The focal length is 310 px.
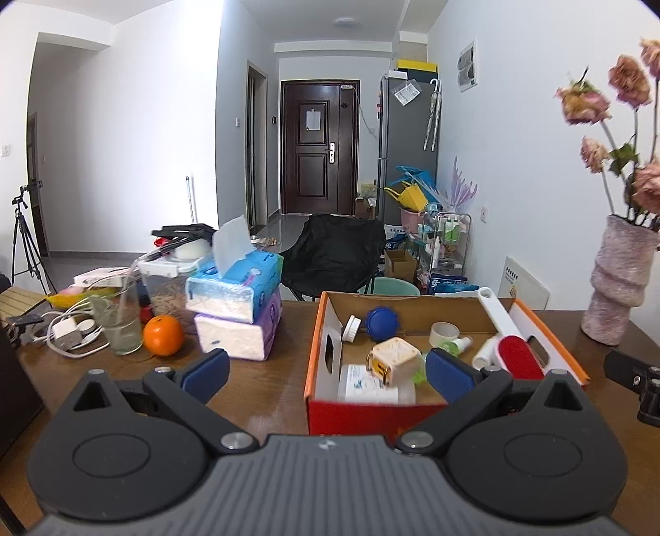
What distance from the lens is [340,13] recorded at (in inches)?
101.09

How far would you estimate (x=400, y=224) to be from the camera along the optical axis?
2.90 m

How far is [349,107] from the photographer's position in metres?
4.07

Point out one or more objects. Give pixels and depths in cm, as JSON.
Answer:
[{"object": "lint brush", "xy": [515, 351], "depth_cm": 34.4}, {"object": "cardboard box", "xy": [325, 325], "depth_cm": 40.1}, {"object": "white flat packet", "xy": [373, 388], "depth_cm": 31.3}, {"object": "blue round cap", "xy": [381, 324], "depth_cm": 44.8}, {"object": "brown wooden table", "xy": [264, 383], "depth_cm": 37.6}, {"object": "beige cube-shaped charger", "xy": [390, 363], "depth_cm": 30.1}]

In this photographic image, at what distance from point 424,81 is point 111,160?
126.15 inches

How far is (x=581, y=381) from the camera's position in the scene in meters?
0.26

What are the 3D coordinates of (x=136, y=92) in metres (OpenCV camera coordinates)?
(-1.837, -1.741, 2.134)

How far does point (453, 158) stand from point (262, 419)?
8.137ft

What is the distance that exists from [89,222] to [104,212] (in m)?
0.32

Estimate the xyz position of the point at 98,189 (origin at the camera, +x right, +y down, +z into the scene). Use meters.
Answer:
(-2.455, -0.906, 2.522)

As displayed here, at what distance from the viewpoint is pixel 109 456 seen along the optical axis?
4.3cm

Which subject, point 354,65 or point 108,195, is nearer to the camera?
point 108,195

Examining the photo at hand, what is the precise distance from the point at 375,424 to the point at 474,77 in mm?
2174

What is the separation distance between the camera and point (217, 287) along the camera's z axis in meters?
0.38

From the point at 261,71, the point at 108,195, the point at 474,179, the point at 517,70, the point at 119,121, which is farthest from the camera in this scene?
the point at 261,71

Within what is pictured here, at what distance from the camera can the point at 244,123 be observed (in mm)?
3020

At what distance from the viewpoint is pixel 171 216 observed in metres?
2.60

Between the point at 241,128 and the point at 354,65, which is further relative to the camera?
the point at 354,65
